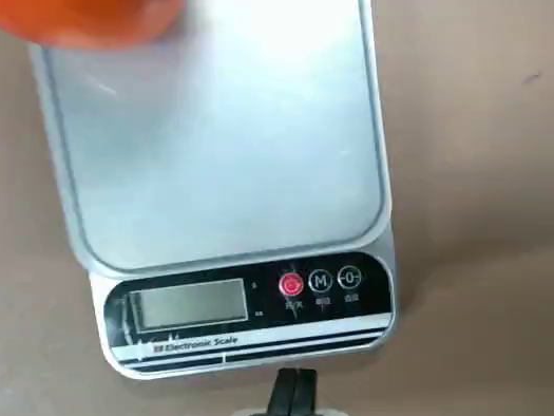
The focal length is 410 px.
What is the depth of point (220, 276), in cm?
20.2
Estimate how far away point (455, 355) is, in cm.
23.6
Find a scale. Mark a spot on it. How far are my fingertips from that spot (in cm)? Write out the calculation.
Where the fingertips would meet: at (298, 391), depth ≈ 15.6 cm
Scale: at (218, 135), depth ≈ 18.1 cm
Forward = object depth − fingertip depth = 18.1 − 15.6 = 2.5 cm
Right of the fingertips ≈ -3.7 cm
Down from the fingertips ≈ -10.5 cm
Total distance = √(forward² + right² + down²) = √(2.5² + (-3.7)² + (-10.5)²) = 11.4 cm
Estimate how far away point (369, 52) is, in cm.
18.1
